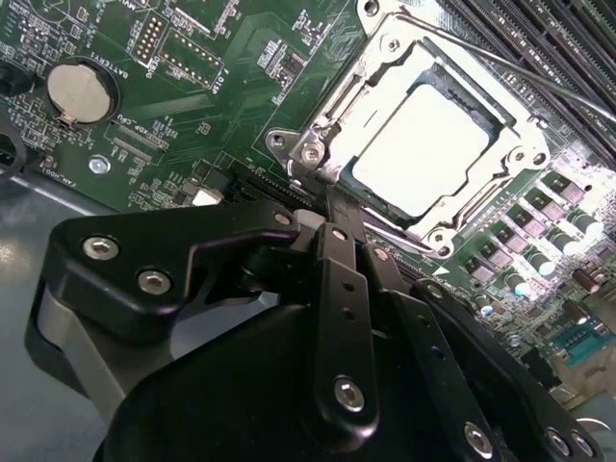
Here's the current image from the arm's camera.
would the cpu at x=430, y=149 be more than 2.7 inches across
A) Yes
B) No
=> B
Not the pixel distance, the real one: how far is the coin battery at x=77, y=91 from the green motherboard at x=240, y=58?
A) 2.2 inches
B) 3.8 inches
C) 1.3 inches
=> A
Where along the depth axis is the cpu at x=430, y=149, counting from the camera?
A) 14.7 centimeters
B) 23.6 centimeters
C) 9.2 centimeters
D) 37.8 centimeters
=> A
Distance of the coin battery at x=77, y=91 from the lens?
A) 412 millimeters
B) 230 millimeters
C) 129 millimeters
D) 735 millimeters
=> C
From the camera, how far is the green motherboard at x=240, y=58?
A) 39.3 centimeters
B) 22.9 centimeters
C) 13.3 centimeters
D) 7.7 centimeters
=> C
